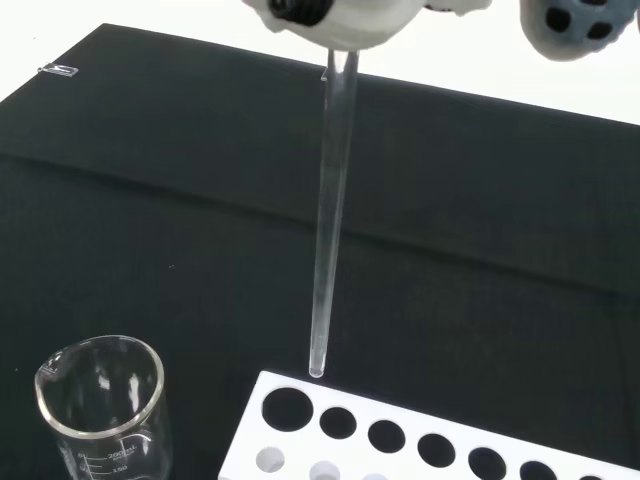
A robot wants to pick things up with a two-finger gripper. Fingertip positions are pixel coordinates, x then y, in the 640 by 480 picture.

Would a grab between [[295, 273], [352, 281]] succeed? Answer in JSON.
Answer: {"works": true}

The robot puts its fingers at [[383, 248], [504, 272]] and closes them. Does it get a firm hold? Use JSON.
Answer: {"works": false, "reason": "misses"}

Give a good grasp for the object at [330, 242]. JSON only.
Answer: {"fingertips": [[279, 262], [365, 245]]}

